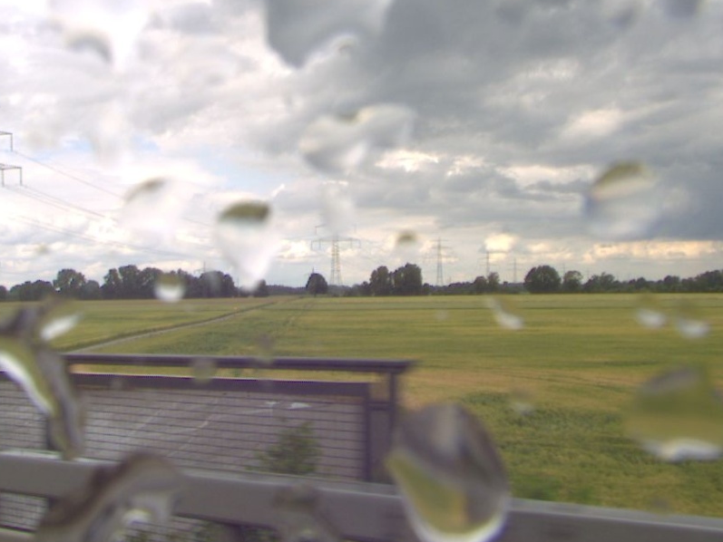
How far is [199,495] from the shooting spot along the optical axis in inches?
1071

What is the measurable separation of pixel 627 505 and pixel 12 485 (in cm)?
1931

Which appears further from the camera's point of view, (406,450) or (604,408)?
(604,408)

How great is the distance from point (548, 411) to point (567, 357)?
103 ft

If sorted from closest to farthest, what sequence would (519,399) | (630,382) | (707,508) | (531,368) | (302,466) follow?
(302,466) → (707,508) → (519,399) → (630,382) → (531,368)

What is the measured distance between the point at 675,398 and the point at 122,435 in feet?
140

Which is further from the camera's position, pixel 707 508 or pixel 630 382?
pixel 630 382

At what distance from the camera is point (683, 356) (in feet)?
225

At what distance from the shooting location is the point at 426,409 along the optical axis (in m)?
41.1

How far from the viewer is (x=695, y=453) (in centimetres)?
2878

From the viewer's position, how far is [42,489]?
92.3 ft

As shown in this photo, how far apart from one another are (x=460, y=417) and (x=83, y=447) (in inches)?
1295

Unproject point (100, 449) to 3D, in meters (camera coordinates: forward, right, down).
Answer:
(4.67, -1.42, 0.93)

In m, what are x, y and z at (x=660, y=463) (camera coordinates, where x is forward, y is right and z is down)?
(27.49, 8.81, 5.55)

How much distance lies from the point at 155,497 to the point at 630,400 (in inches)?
950

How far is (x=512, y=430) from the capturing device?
3289cm

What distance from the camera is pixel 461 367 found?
60.3m

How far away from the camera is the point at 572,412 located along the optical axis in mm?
38895

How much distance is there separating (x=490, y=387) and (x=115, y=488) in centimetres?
2495

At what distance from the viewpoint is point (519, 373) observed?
56.6m

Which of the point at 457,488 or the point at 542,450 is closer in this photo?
the point at 457,488

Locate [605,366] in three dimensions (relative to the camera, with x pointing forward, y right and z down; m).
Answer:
(60.18, 15.68, 6.10)

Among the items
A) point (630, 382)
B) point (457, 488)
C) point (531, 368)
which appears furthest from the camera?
point (531, 368)
